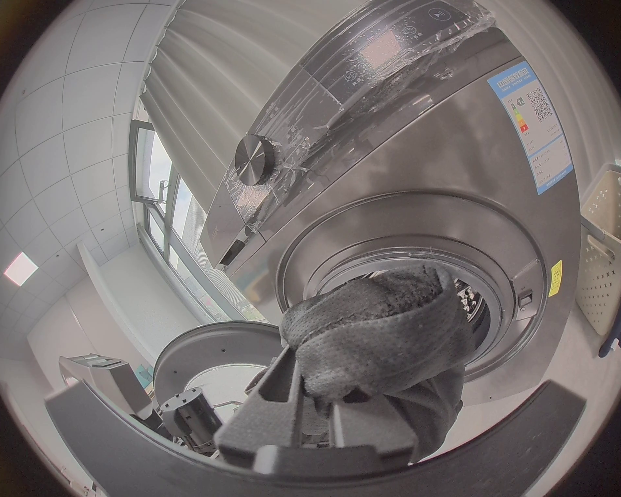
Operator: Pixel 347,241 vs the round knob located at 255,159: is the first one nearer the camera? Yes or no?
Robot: no
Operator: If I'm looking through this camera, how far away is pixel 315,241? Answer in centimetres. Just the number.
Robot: 22.0
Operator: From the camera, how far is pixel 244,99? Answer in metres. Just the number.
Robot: 0.613
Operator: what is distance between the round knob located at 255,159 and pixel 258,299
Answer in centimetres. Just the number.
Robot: 29.9
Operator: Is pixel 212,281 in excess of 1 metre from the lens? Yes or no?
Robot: yes
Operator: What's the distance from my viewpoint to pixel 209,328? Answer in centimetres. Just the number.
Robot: 29.1
